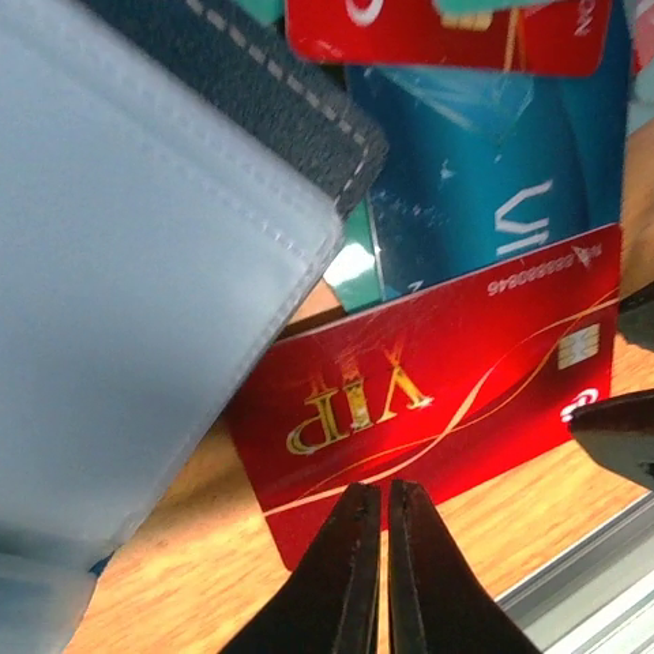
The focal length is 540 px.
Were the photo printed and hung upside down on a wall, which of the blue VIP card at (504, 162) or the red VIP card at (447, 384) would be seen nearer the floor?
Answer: the blue VIP card
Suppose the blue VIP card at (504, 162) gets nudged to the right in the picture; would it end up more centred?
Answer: no
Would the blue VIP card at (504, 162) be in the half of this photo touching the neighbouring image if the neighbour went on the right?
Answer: yes
